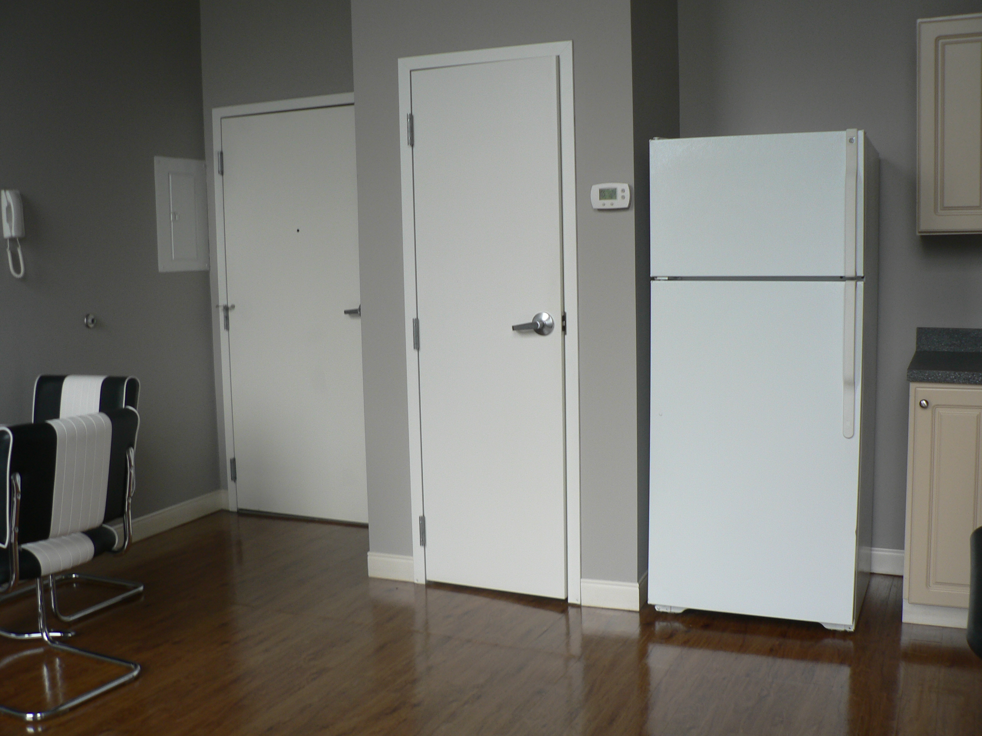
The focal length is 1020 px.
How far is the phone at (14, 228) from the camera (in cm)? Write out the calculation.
Opposite edges: (9, 189), (17, 278)
Actual size across the view ≈ 35.7 cm
Size in the image = √((17 - 9)² + (278 - 189)²) = 89 px
Depth = focal length · actual size / size in the image = 1020 · 35.7 / 89 = 409.1 cm
